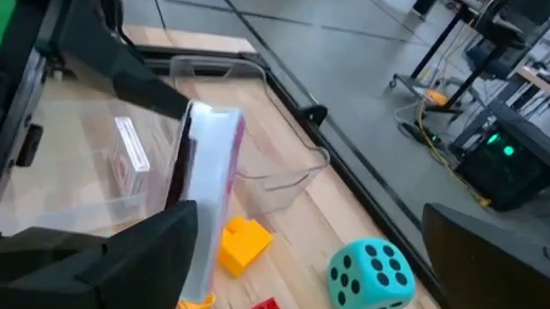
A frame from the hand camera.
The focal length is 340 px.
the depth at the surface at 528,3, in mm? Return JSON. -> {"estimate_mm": 2760}
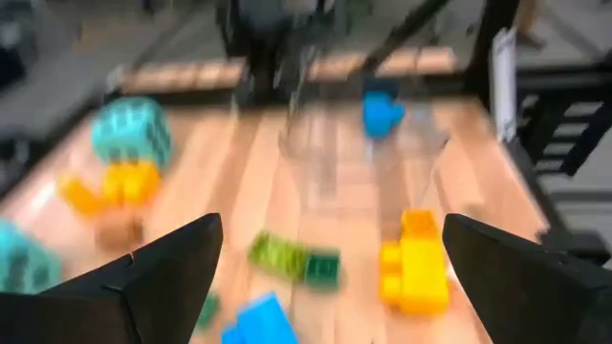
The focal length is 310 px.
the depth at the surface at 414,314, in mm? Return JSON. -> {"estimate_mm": 289}
